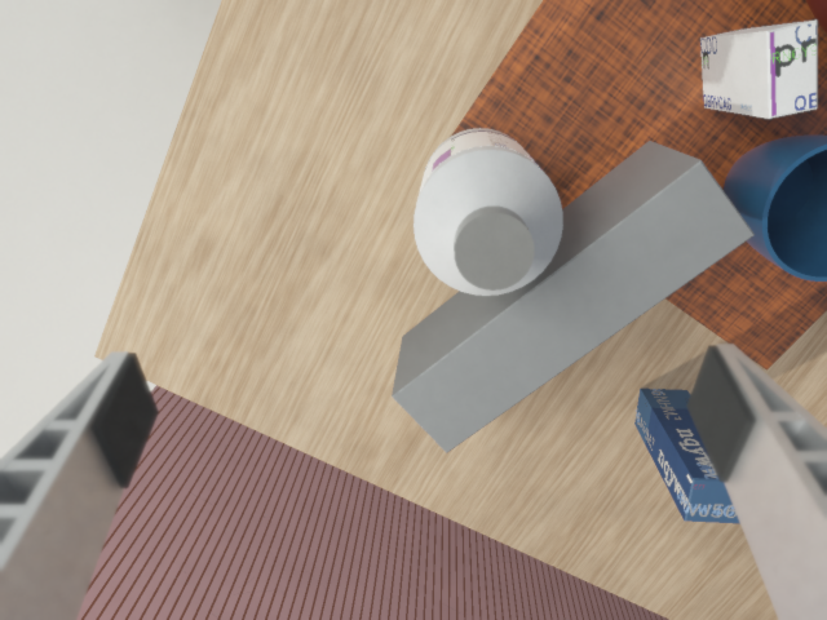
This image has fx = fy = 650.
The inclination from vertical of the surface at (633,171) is 0°.
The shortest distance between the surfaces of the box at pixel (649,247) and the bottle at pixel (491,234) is 0.9 cm.
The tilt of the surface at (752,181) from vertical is 3°.
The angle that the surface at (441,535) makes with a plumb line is 0°.
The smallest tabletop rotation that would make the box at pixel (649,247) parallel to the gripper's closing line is 40°.
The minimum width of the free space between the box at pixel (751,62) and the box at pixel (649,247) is 3.2 cm.
